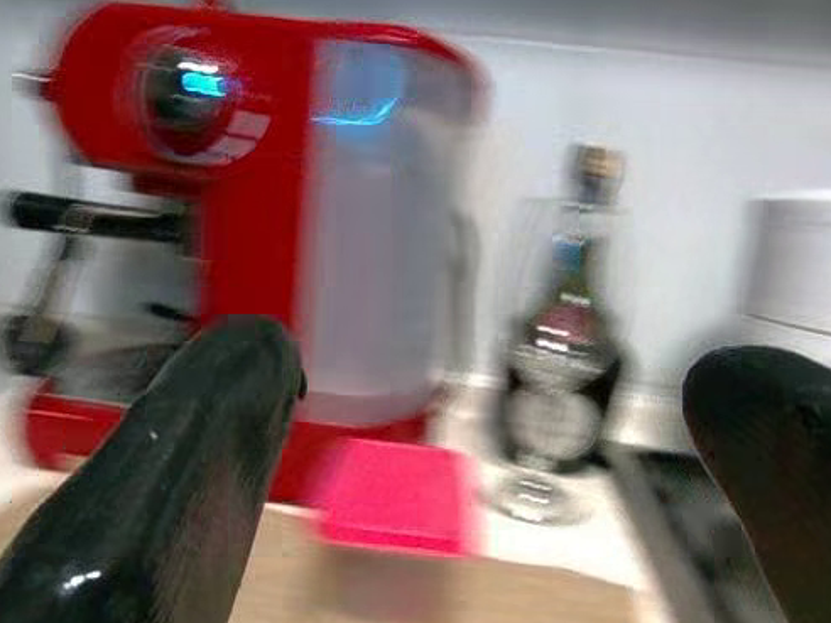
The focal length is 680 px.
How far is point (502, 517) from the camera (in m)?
0.410
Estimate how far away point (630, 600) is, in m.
0.328
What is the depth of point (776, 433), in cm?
8.0
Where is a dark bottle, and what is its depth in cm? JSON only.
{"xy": [566, 357], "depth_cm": 43.1}
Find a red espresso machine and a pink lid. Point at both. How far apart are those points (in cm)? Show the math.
Red espresso machine: pixel (299, 146), depth: about 36.0 cm
Pink lid: pixel (385, 495), depth: about 26.3 cm
Offset in the image plane: about 16.6 cm
Depth offset = 36.0 - 26.3 = 9.7 cm
Distance = sqrt(offset in the image plane^2 + depth offset^2) = sqrt(16.6^2 + 9.7^2) = 19.2 cm
